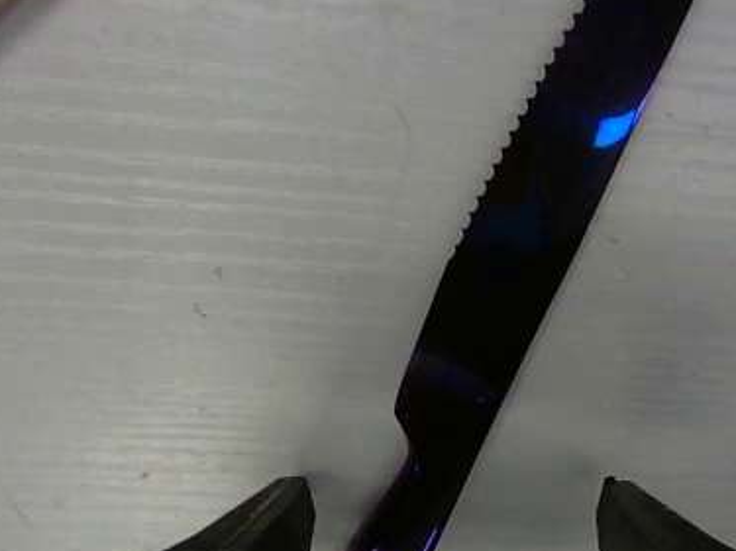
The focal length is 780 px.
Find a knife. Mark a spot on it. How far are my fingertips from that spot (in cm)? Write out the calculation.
Where the fingertips would meet: pixel (450, 497), depth: about 14.9 cm
Knife: pixel (538, 204), depth: about 13.6 cm
Forward = object depth - fingertip depth = 13.6 - 14.9 = -1.3 cm
Right of the fingertips: about 1.5 cm
Down from the fingertips: about -5.3 cm
Distance = sqrt(forward^2 + right^2 + down^2) = sqrt((-1.3)^2 + 1.5^2 + (-5.3)^2) = 5.7 cm
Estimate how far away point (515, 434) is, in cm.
15.0
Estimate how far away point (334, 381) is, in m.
0.145
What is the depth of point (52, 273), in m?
0.137
